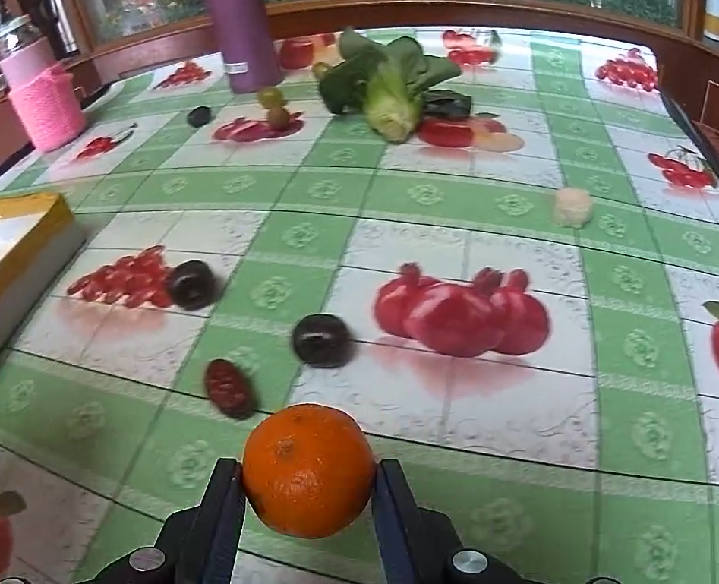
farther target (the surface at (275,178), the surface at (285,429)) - The surface at (275,178)
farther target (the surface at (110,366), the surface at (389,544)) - The surface at (110,366)
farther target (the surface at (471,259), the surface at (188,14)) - The surface at (188,14)
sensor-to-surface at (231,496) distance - 3.7 inches
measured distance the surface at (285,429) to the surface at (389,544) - 1.5 inches
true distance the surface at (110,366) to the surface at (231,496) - 6.2 inches
